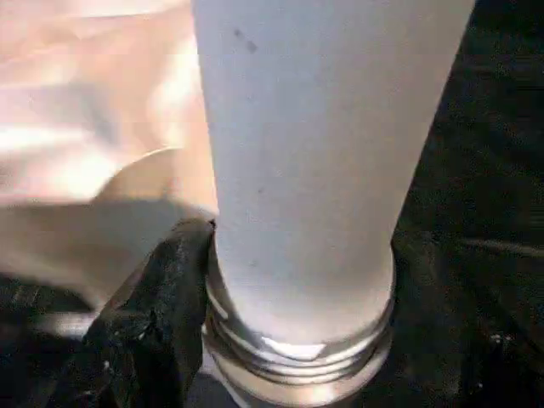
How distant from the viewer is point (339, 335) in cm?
7.9

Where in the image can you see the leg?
(298, 171)

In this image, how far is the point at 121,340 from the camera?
2.29 inches

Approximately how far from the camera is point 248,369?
0.088 meters

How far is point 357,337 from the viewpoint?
0.081m

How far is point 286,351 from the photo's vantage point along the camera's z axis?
0.081 m

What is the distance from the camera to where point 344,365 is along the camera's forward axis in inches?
3.27

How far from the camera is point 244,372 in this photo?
88 mm

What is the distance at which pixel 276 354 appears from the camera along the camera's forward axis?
82mm

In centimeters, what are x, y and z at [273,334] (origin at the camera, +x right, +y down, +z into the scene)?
(0.0, 3.0, 7.9)
